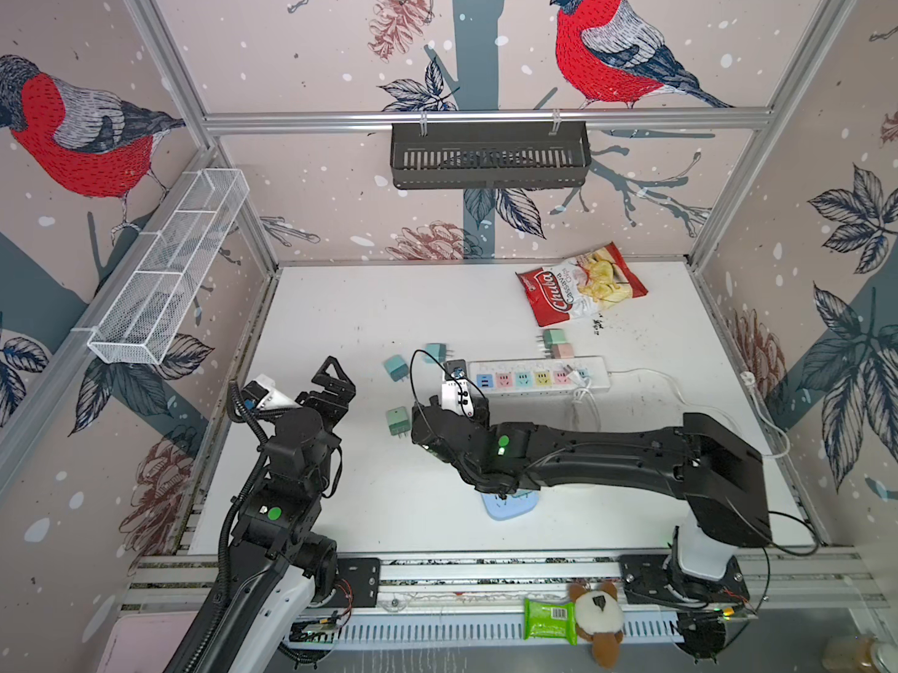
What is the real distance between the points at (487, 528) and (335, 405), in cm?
37.8
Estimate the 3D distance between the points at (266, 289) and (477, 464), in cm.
90.8
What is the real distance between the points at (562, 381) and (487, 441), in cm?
39.4
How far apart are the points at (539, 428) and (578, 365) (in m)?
0.449
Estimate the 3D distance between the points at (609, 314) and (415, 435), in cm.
68.4
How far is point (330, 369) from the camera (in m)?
0.728
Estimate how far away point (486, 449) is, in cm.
60.9
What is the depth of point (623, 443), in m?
0.502
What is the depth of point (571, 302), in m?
1.115
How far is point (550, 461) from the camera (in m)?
0.532
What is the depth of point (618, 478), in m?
0.484
